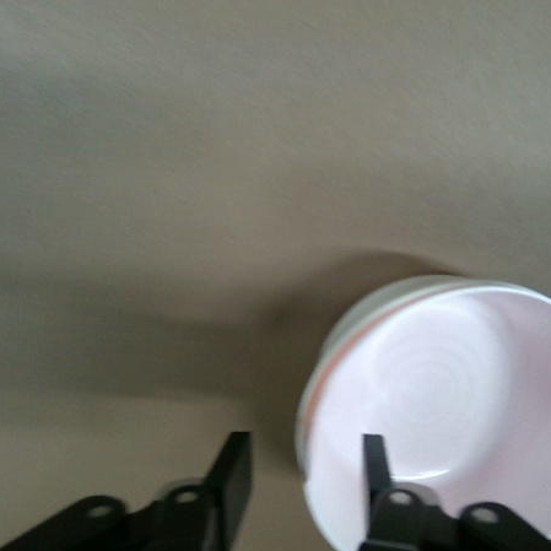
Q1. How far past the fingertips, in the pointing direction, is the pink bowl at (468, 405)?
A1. 4 cm

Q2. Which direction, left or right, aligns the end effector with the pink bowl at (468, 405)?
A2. right

